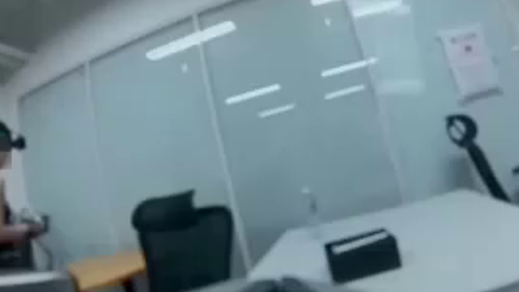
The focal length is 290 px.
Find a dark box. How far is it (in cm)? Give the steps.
Position in the image: (362, 254)
Opposite edges: (326, 265), (398, 246)
Span in pixels = sqrt((398 - 326)**2 + (265 - 246)**2) = 74 px
Physical span ~ 20.4 cm
Distance from the camera = focal length * physical span / span in pixels = 290 * 20.4 / 74 = 79.9 cm
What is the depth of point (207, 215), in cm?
123.0
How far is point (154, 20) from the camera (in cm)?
221.9
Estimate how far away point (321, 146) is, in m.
1.837
